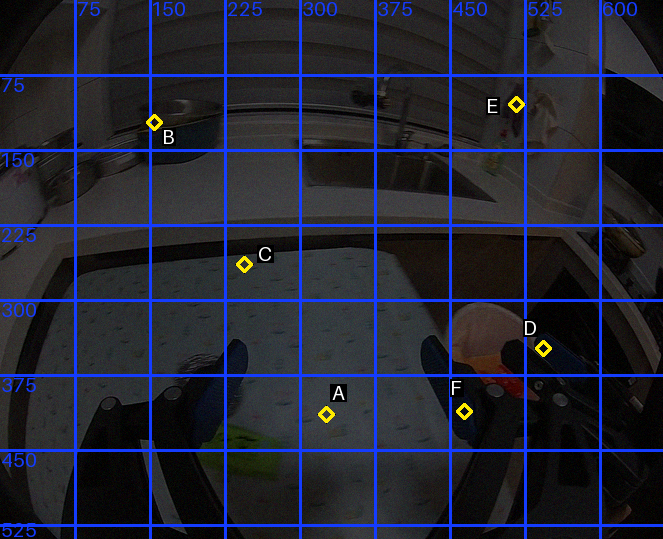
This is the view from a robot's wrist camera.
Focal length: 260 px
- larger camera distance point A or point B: Point B.
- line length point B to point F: 76.4 cm.
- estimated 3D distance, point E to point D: 114.8 cm.
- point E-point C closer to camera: Point C.
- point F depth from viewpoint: 6.8 cm.
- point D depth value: 14.5 cm.
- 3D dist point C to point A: 26.9 cm.
